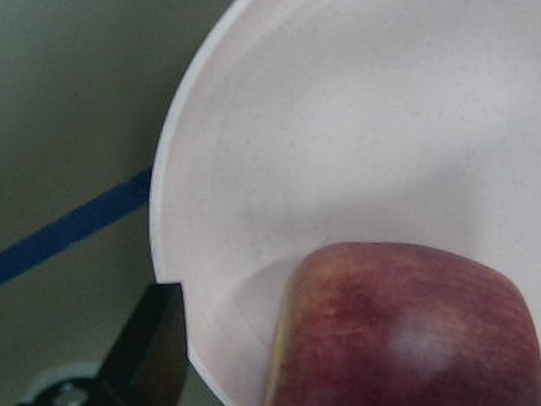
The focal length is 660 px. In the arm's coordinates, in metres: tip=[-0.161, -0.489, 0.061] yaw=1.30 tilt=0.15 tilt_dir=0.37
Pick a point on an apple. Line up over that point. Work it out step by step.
Apple: pixel (405, 381)
Going straight down, the gripper lands at: (381, 304)
Offset right in the image ~ 0.004 m
Offset up in the image ~ -0.011 m
Image right, in the arm's axes = (cos(yaw), sin(yaw)) = (cos(1.30), sin(1.30)) = (0.267, 0.964)
Image up, in the arm's axes = (-sin(yaw), cos(yaw)) = (-0.964, 0.267)
Move = offset right * image right + offset up * image up = 0.004 * (0.267, 0.964) + (-0.011) * (-0.964, 0.267) = (0.012, 0.001) m
New position = tip + move = (-0.161, -0.489) + (0.012, 0.001) = (-0.149, -0.488) m
Length of the move = sqrt(0.012**2 + 0.001**2) = 0.012 m
Already lined up (within 0.02 m)? 0.012 < 0.02, so yes
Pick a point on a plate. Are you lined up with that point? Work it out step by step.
Plate: pixel (510, 67)
Going straight down, the gripper lands at: (381, 304)
Offset right in the image ~ 0.045 m
Offset up in the image ~ 0.046 m
Image right, in the arm's axes = (cos(yaw), sin(yaw)) = (cos(1.30), sin(1.30)) = (0.267, 0.964)
Image up, in the arm's axes = (-sin(yaw), cos(yaw)) = (-0.964, 0.267)
Move = offset right * image right + offset up * image up = 0.045 * (0.267, 0.964) + 0.046 * (-0.964, 0.267) = (-0.032, 0.056) m
New position = tip + move = (-0.161, -0.489) + (-0.032, 0.056) = (-0.193, -0.433) m
Length of the move = sqrt((-0.032)**2 + 0.056**2) = 0.064 m
Lined up (within 0.02 m)? 0.064 >= 0.02, so no
